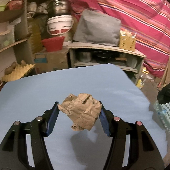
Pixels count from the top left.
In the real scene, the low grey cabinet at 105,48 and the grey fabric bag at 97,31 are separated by 19.9 cm, point to point.
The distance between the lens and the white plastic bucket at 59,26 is 65.9 cm.
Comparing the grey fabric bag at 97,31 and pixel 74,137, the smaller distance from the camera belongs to pixel 74,137.
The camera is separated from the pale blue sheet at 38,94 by 28.2 cm.
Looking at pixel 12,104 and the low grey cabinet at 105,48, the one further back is the low grey cabinet at 105,48.
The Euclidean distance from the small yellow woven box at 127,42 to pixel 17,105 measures 88.6 cm.
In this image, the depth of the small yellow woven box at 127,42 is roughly 58.9 cm.
